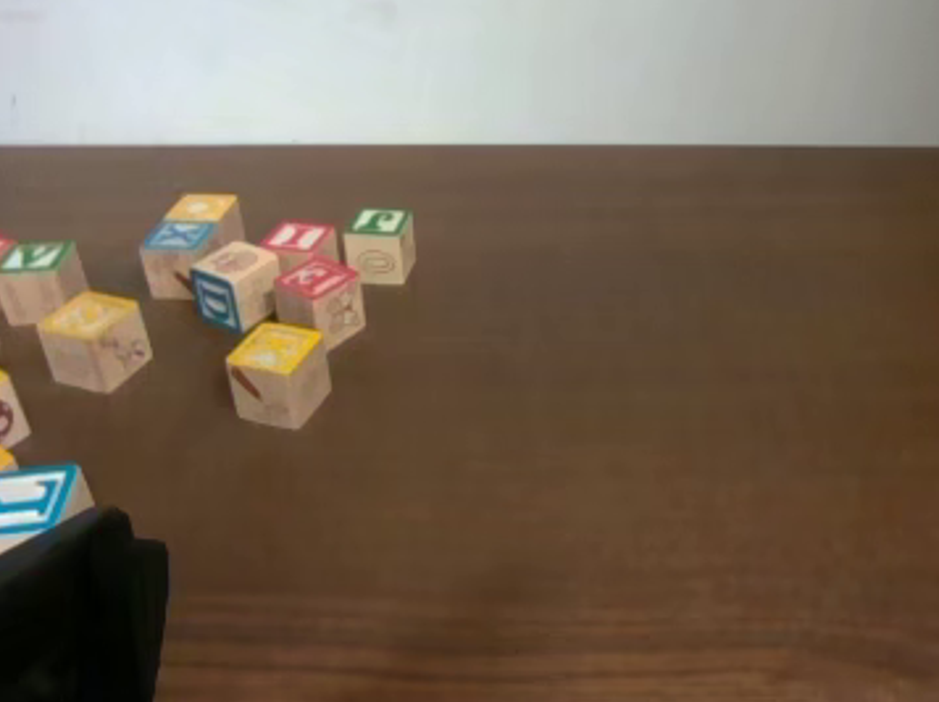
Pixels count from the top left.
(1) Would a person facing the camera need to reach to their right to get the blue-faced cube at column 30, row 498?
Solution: Yes
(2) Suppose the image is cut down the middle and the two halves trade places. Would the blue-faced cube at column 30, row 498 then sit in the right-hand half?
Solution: Yes
